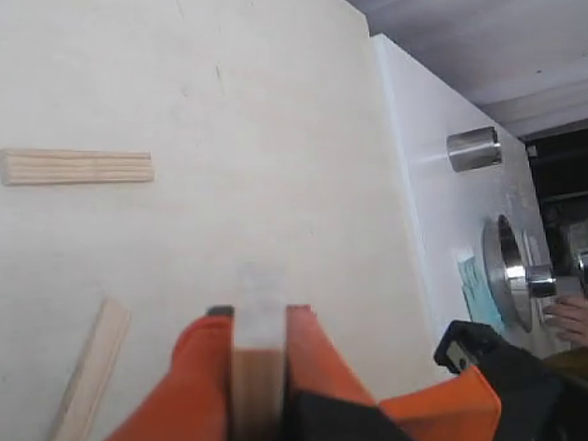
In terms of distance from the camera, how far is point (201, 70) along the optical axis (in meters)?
0.48

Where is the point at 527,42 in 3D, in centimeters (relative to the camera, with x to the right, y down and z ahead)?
(48.3, -37.1, 133.3)

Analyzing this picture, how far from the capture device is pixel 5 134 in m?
0.30

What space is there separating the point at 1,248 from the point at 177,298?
0.13 meters

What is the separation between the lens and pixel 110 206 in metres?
0.35

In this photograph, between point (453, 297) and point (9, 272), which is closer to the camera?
point (9, 272)

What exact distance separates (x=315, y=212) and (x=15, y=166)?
0.35 m

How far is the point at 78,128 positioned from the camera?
347mm

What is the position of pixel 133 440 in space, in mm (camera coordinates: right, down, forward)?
(-19, 25, 73)

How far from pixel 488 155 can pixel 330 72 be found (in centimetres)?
48.7

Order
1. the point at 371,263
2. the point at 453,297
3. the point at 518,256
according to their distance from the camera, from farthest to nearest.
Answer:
the point at 518,256 > the point at 453,297 > the point at 371,263

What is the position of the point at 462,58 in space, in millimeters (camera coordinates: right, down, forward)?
(358, -347, 1357)

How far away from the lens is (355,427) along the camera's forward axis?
3.10 inches

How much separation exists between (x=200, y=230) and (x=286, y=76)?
24.8 cm

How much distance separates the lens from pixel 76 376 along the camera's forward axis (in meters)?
0.31

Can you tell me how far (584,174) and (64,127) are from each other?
3984mm

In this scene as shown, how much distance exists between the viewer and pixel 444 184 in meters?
1.06

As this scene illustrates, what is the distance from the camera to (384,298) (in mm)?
718

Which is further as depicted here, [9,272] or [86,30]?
[86,30]

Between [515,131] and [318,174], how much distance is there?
1521mm

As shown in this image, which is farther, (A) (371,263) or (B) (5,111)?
(A) (371,263)

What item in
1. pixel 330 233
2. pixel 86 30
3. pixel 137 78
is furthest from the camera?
pixel 330 233

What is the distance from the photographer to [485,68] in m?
1.44
